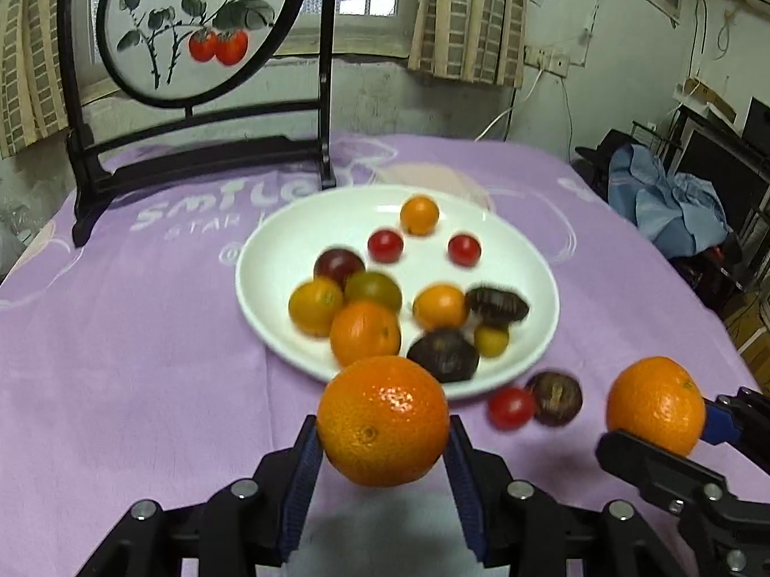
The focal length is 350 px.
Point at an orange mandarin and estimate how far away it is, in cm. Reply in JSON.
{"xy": [384, 420], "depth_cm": 9.9}
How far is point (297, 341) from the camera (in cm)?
22.9
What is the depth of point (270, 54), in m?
0.27
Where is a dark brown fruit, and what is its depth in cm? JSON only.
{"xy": [556, 398], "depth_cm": 20.6}
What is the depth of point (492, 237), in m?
0.32
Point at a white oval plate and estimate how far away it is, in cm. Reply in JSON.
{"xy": [279, 246], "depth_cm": 28.7}
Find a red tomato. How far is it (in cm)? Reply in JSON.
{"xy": [512, 408], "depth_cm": 19.9}
